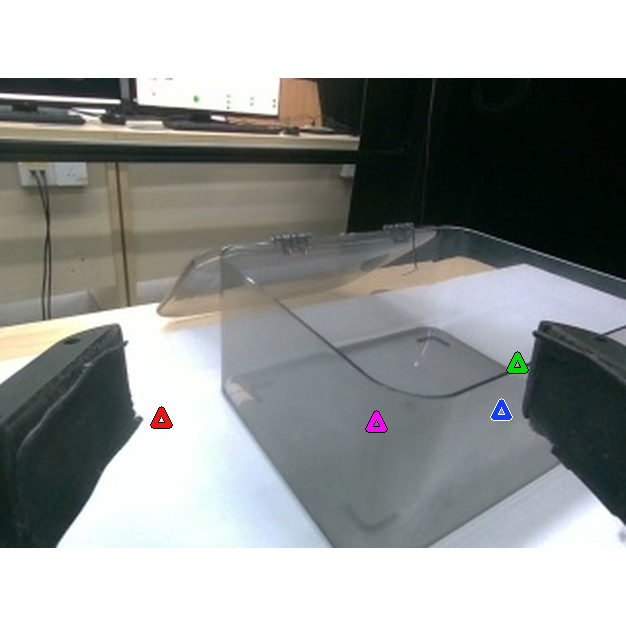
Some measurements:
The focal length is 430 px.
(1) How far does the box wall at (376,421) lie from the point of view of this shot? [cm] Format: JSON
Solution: {"estimate_cm": 16.0}
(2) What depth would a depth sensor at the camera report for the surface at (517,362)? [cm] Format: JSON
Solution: {"estimate_cm": 35.6}
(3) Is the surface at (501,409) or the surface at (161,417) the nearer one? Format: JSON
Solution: {"estimate": "surface at (501,409)"}
